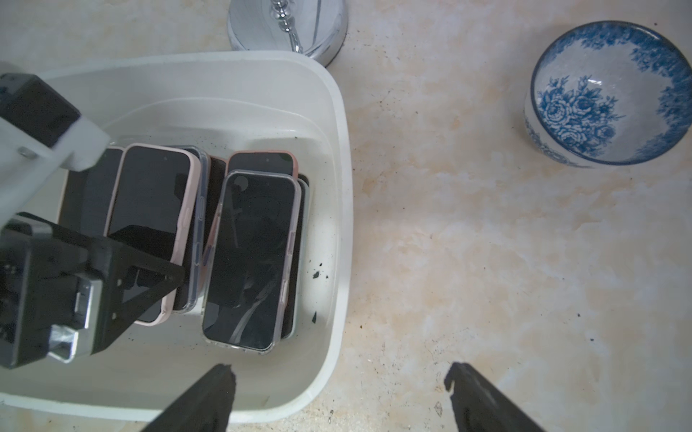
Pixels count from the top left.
The distance from the camera to the pale-pink-cased phone located at (150, 209) is 9 inches.
From the pale-pink-cased phone located at (150, 209) to the white storage box located at (346, 224) it is 7 inches.
The picture puts the spot at pixel (119, 384) at a depth of 8 inches.
The Euclidean distance from the spot at pixel (571, 300) to the spot at pixel (624, 326) measures 2 inches.
From the viewpoint of this photo, the white storage box located at (346, 224) is 7 inches away.
